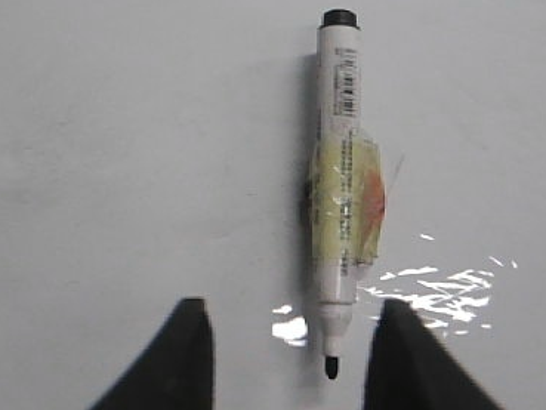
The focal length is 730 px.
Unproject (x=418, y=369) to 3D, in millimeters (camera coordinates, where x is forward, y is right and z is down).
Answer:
(91, 18, 20)

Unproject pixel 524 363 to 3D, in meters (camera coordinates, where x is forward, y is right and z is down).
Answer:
(0.282, 0.096, 0.060)

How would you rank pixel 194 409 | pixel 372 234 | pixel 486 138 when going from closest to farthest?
pixel 194 409
pixel 372 234
pixel 486 138

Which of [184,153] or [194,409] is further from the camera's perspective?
[184,153]

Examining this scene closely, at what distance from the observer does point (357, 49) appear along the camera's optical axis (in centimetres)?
25.7

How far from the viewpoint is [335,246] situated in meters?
0.251

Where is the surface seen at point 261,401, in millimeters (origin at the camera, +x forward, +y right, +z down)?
(272, -4, 71)

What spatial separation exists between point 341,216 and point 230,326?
60 mm

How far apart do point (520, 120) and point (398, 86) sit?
2.02 inches

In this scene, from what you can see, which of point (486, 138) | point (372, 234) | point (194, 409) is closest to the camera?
point (194, 409)

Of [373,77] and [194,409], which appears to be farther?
[373,77]

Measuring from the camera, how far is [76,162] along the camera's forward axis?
27.2 cm

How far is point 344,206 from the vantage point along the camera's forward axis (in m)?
0.252

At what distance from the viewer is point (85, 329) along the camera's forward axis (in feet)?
0.881

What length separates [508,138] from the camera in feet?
0.945

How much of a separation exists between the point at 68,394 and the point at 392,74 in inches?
6.62

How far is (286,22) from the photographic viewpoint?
282 millimetres

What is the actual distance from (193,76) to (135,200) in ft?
0.170

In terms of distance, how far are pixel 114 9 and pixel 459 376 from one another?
0.735 ft

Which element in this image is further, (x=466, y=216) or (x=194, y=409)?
(x=466, y=216)

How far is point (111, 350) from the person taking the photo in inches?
10.59

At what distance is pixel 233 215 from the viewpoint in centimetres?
27.6

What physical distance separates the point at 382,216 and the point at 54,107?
0.422 feet
